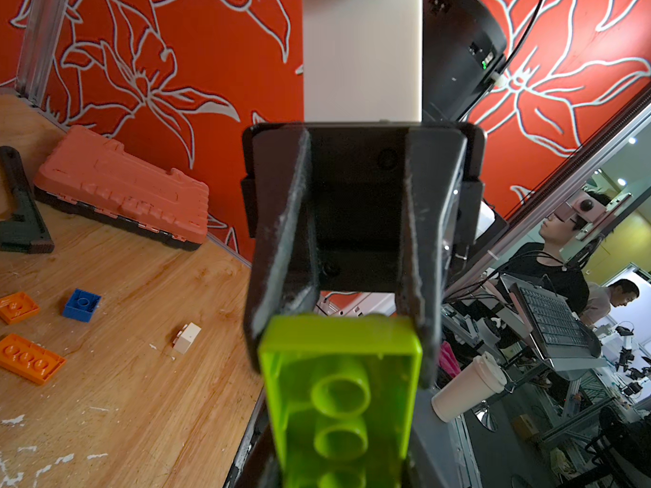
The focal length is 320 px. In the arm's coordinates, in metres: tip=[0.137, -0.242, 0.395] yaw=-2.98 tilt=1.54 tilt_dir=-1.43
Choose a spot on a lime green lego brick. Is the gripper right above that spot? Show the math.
Lime green lego brick: at (361, 408)
Where the gripper would land: below the picture
Error right in the picture ≈ -0.013 m
Error up in the picture ≈ -0.012 m, ignoring height (the point only appears above the landing spot because of the viewpoint)
Picture right, in the arm's axes = (cos(yaw), sin(yaw)) = (cos(-2.98), sin(-2.98)) = (-0.987, -0.161)
Picture up, in the arm's axes = (-sin(yaw), cos(yaw)) = (0.161, -0.987)
Move = error right × picture right + error up × picture up = -0.013 × (-0.987, -0.161) + (-0.012) × (0.161, -0.987) = (0.011, 0.014) m
New position = tip + move = (0.137, -0.242) + (0.011, 0.014) = (0.148, -0.228) m
Distance to move = √(0.011² + 0.014²) = 0.018 m
Lined up (within 0.02 m)? 0.018 < 0.02, so yes
